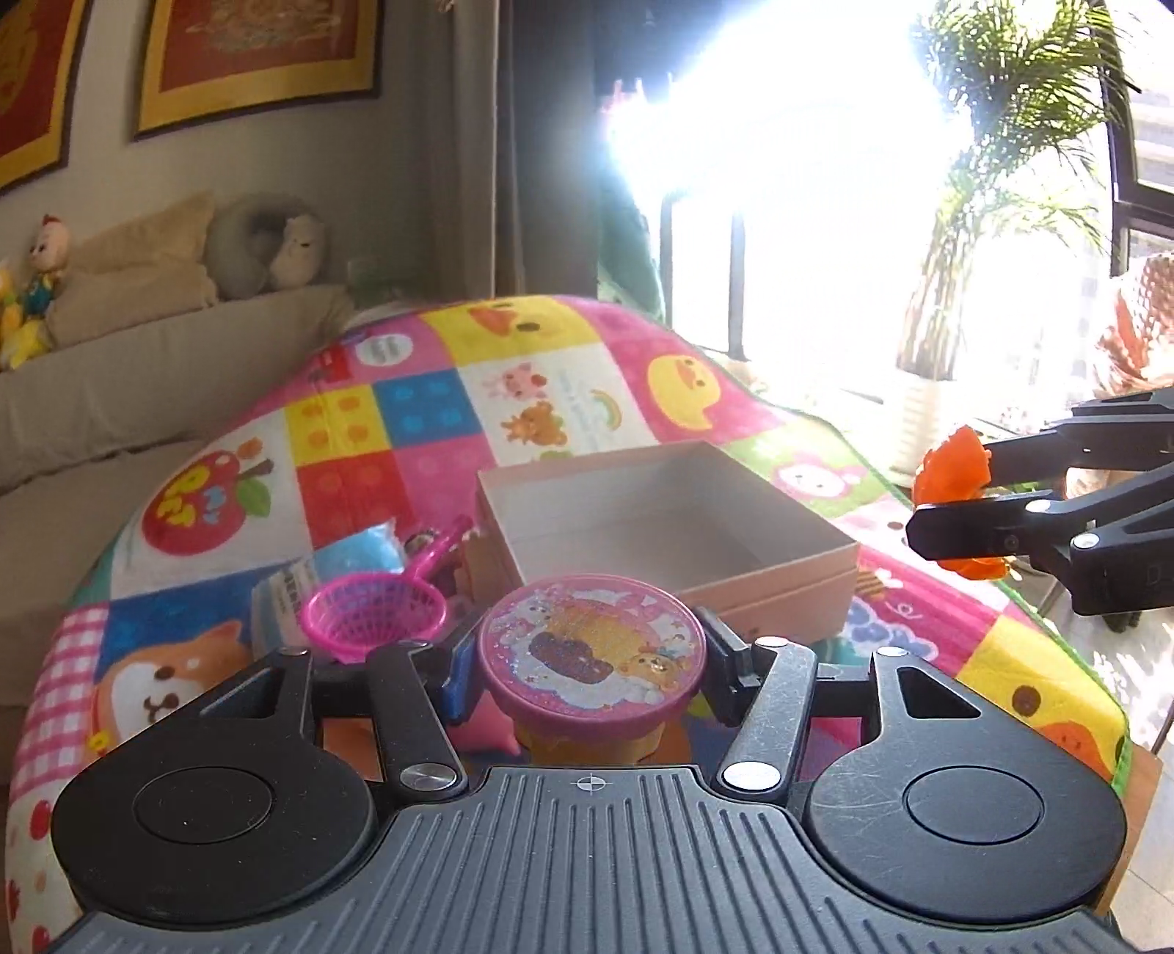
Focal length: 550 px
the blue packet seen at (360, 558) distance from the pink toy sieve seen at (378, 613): 1.7 inches
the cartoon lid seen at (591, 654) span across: 1.8 inches
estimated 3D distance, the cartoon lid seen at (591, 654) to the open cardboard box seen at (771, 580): 7.8 inches
